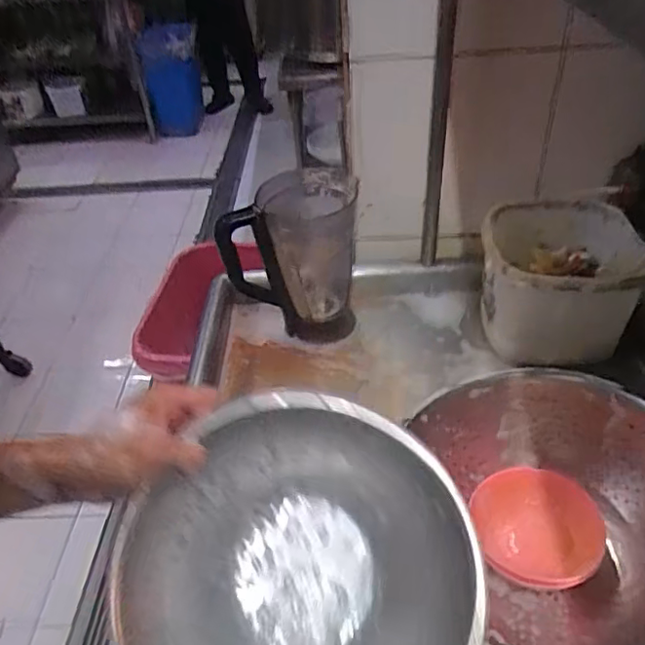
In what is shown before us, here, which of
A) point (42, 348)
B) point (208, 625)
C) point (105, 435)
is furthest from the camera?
point (42, 348)

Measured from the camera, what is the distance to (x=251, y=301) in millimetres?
1003

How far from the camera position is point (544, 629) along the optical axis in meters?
0.605

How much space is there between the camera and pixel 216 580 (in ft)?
1.654

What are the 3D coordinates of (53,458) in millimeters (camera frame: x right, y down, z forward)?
(-187, 94, 415)

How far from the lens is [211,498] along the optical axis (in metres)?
0.511

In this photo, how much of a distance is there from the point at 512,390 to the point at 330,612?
1.157 feet

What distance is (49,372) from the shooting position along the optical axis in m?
2.376

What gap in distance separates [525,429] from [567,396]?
0.231 ft

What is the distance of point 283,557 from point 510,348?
0.535 metres

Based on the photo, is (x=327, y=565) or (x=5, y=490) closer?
(x=5, y=490)

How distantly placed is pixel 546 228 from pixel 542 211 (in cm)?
2.8

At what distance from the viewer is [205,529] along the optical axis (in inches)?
20.11

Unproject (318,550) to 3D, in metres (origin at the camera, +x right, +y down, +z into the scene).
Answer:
(-0.004, 0.195, 0.511)

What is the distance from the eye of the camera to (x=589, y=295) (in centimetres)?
82.6

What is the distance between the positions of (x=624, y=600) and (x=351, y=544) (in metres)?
0.315

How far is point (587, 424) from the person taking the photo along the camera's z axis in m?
0.686

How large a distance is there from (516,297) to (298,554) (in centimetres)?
53.0

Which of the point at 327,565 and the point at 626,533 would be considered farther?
the point at 626,533

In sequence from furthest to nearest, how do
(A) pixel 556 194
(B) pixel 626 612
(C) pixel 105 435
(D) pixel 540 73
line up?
(A) pixel 556 194
(D) pixel 540 73
(B) pixel 626 612
(C) pixel 105 435

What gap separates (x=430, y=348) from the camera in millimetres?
954

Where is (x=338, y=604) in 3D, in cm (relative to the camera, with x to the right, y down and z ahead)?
(1.3, 23.5, 49.8)

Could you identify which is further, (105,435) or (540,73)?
(540,73)
